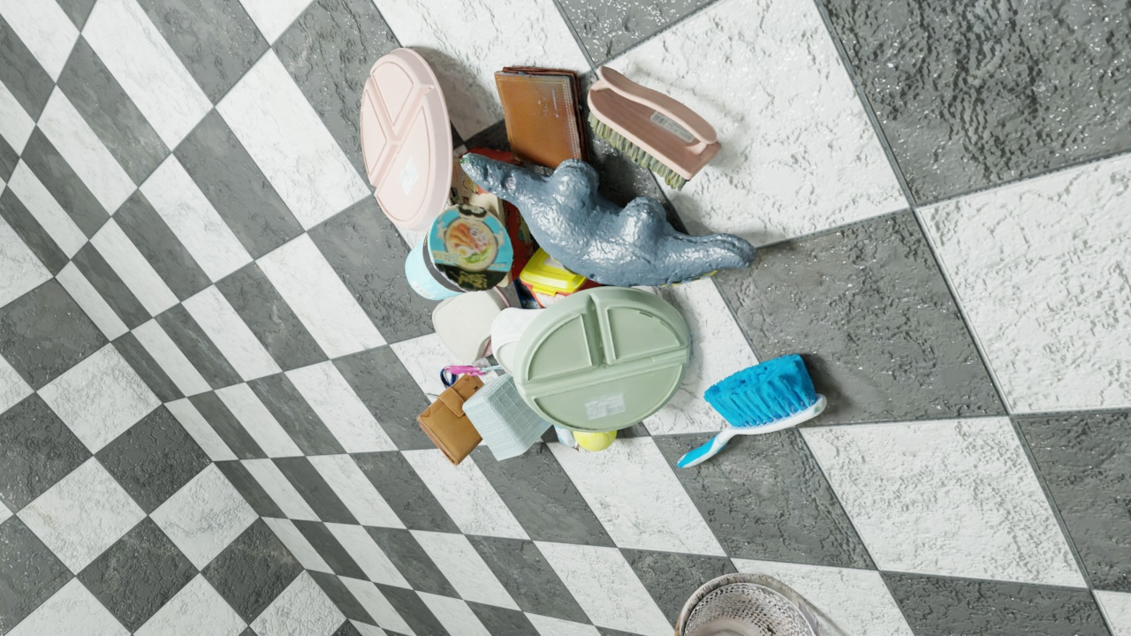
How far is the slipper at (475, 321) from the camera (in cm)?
122.5
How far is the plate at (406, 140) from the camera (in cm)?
102.5
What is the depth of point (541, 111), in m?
0.91
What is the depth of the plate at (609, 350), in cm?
101.8
